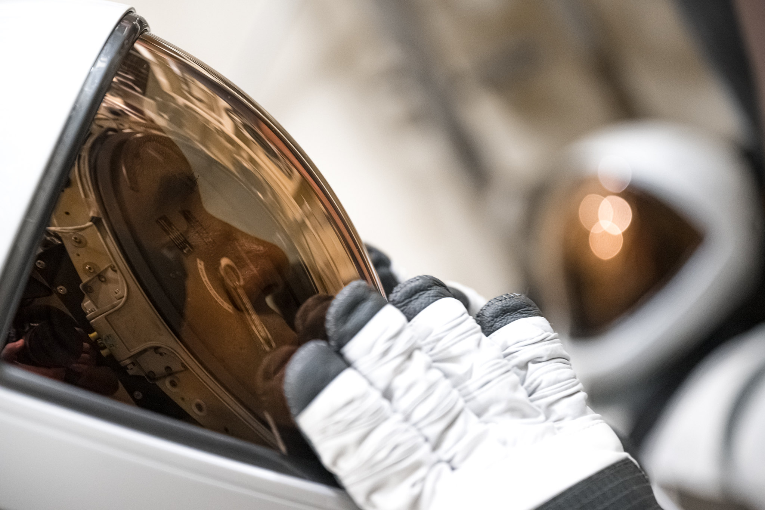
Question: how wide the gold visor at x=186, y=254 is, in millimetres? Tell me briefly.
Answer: 218 mm

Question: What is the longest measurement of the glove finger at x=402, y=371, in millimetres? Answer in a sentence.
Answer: I'd say 108 mm.

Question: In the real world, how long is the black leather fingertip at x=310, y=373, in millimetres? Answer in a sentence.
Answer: I'd put the black leather fingertip at x=310, y=373 at 36 mm.

